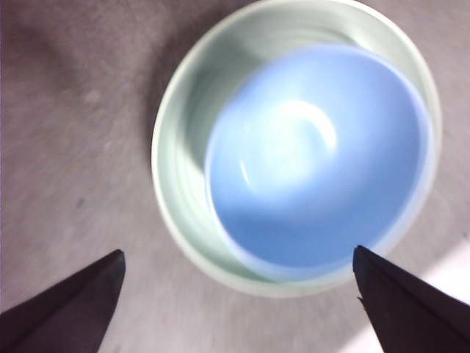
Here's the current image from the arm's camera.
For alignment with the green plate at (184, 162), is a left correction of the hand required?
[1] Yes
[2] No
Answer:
[1]
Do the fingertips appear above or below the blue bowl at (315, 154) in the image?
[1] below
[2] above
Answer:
[1]
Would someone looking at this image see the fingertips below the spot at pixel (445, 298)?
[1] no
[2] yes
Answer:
[1]
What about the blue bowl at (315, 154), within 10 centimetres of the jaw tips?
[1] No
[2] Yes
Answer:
[1]
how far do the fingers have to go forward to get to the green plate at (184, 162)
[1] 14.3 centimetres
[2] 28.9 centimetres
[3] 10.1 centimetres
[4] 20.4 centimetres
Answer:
[3]
